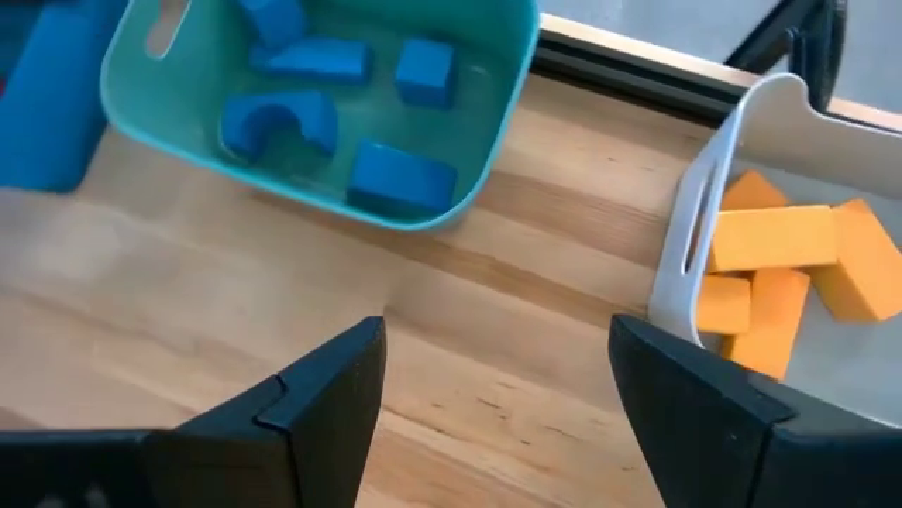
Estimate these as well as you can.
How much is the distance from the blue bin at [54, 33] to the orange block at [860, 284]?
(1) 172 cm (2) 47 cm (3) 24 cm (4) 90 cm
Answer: 2
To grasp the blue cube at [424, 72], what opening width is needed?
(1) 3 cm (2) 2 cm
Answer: 1
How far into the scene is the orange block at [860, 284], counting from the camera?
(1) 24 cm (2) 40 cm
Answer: 1
